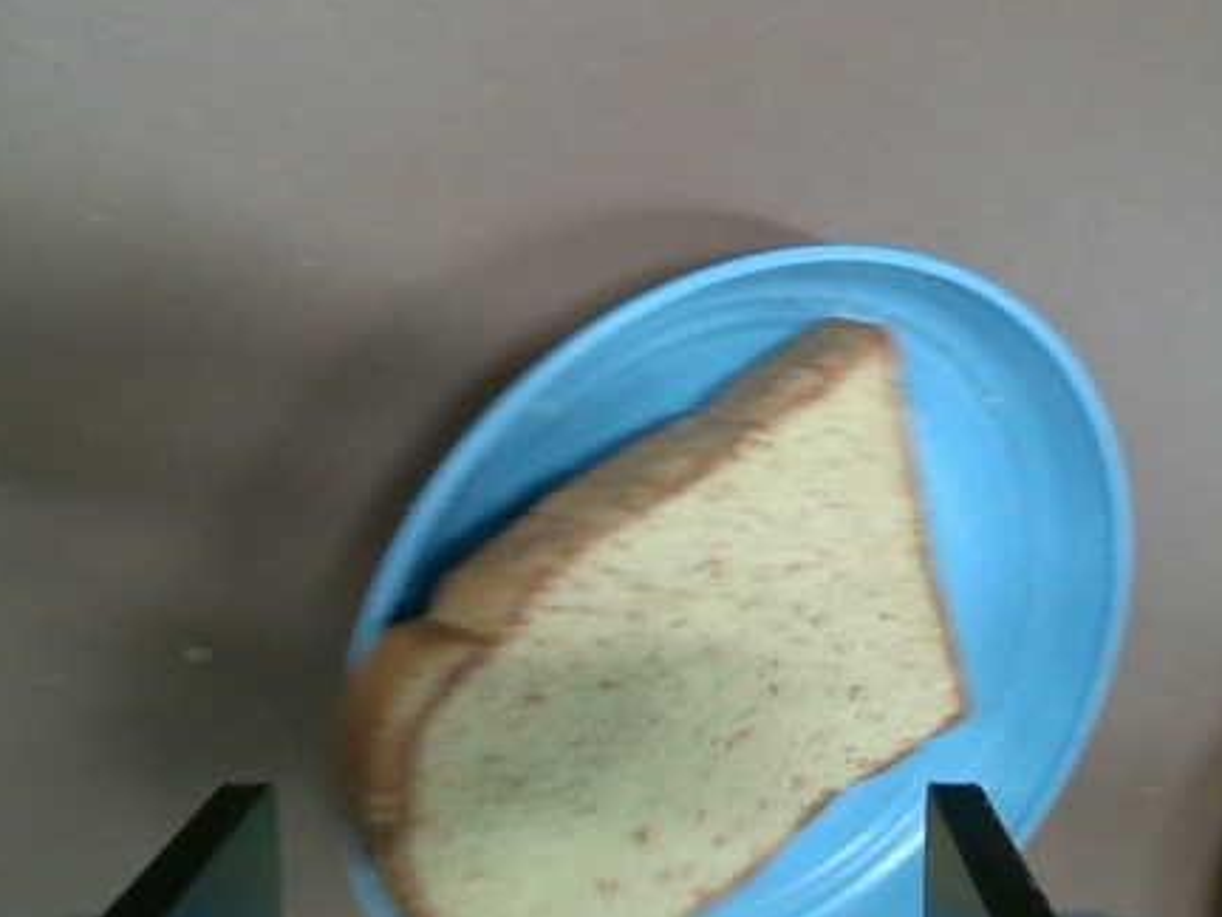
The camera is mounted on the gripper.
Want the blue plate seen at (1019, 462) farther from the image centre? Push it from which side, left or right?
left
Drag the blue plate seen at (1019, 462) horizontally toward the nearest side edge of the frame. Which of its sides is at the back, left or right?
left
